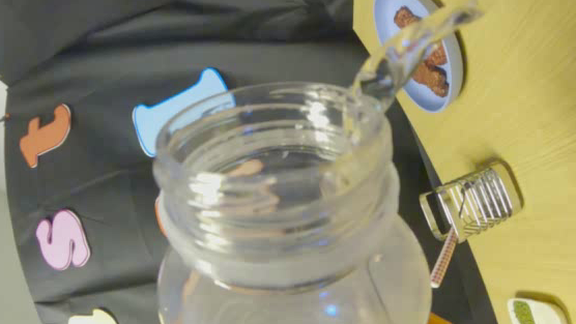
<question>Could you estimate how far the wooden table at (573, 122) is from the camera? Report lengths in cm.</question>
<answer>Around 20.7 centimeters.</answer>
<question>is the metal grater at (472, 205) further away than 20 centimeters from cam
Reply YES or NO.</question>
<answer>YES</answer>
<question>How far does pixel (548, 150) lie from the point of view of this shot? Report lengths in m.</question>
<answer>It's roughly 0.251 meters from the lens.</answer>
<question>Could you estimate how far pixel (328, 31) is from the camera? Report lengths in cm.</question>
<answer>It's 84.2 centimeters away.</answer>
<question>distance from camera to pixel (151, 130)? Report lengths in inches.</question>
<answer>Roughly 34.6 inches from the viewpoint.</answer>
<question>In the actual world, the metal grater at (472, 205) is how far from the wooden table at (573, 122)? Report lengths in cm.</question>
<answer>Best guess: 16.2 centimeters.</answer>
